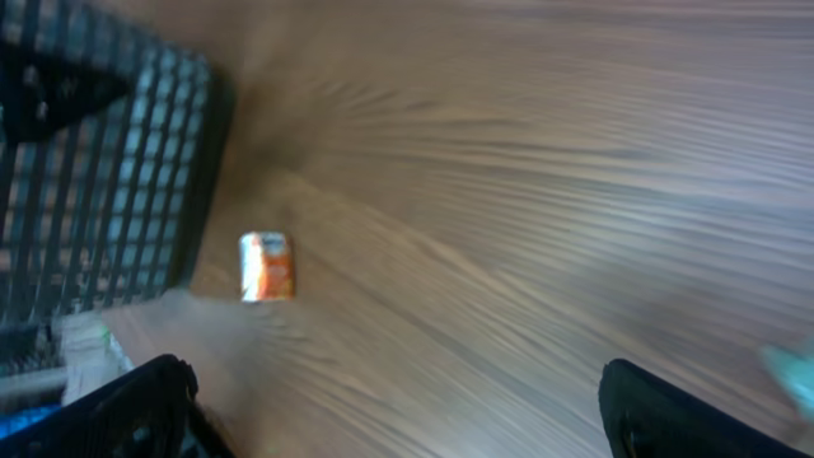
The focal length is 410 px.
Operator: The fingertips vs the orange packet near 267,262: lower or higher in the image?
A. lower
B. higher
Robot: A.
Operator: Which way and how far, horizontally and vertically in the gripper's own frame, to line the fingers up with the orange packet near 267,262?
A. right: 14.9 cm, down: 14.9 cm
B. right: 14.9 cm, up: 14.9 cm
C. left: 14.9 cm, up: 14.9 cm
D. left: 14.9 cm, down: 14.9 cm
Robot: D.
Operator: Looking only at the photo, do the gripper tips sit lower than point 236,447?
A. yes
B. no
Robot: B.
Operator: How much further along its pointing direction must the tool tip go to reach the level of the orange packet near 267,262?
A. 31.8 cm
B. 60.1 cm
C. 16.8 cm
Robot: A.
